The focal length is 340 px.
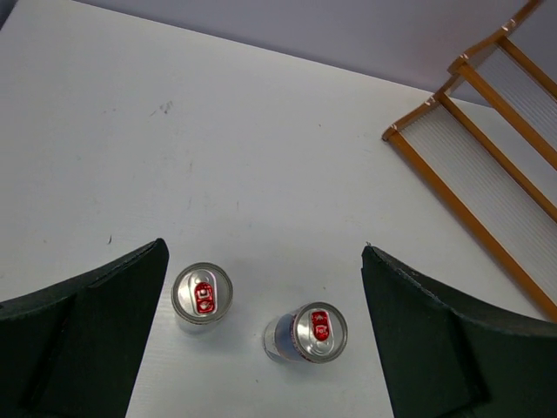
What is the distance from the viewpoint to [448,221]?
1.813 feet

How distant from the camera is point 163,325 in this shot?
1.278ft

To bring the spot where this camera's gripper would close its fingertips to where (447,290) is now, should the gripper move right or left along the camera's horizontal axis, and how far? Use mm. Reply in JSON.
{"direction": "right", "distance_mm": 54}

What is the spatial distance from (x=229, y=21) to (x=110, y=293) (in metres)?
0.583

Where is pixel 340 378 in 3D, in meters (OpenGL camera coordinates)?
(0.078, -0.205, -0.415)

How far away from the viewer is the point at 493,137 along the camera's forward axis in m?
0.655

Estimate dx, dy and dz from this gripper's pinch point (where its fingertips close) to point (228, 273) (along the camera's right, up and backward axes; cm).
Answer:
(-5.6, -6.0, -28.2)

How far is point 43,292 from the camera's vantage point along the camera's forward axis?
0.292ft

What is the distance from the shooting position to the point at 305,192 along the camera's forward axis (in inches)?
19.99

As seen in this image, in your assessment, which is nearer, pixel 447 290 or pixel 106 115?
pixel 447 290

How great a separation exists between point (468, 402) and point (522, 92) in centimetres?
65.9

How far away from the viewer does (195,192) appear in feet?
1.523

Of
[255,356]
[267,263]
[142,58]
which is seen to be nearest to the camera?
[255,356]

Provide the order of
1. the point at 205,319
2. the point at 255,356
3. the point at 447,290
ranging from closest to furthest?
the point at 447,290 < the point at 205,319 < the point at 255,356

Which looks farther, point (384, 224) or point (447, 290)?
point (384, 224)

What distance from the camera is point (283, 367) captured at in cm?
40.4

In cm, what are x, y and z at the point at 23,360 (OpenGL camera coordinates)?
(-5.0, -2.9, -6.7)

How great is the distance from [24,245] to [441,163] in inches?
24.83

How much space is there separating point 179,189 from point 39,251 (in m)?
0.176

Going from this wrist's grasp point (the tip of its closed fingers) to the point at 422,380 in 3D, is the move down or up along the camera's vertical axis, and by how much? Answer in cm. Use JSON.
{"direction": "down", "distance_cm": 2.6}

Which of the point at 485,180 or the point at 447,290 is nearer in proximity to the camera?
the point at 447,290

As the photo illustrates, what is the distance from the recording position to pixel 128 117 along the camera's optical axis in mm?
484

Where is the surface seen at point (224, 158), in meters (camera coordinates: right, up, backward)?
(-0.076, 0.077, -0.497)

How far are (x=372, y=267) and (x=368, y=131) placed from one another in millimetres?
497

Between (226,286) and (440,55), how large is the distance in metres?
0.576

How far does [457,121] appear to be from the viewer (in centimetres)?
65.1

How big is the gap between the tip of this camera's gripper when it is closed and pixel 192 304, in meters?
0.158
